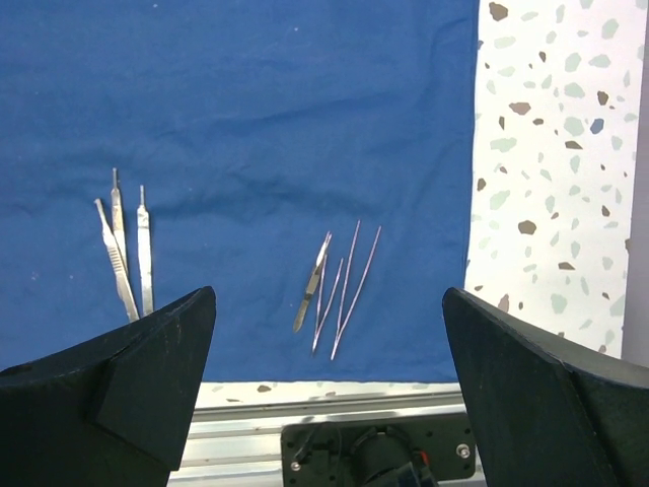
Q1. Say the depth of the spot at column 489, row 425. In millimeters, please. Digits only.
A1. 107

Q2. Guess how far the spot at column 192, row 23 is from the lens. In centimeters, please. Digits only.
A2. 33.6

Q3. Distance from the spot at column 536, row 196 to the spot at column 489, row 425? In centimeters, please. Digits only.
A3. 33.7

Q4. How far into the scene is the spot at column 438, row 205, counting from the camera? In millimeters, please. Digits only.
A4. 373

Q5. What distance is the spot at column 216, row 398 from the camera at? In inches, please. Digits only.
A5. 15.4

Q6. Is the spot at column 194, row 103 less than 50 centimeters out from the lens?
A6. Yep.

